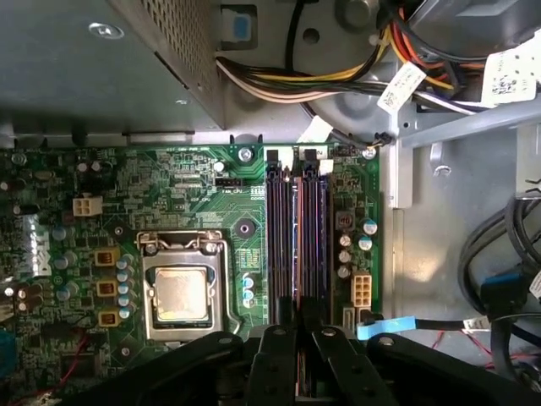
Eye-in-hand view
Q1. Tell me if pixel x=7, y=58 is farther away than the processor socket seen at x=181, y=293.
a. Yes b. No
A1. b. No

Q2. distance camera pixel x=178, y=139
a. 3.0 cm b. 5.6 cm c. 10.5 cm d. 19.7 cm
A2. d. 19.7 cm

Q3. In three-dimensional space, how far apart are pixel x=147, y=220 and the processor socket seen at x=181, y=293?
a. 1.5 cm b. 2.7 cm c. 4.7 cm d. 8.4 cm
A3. c. 4.7 cm

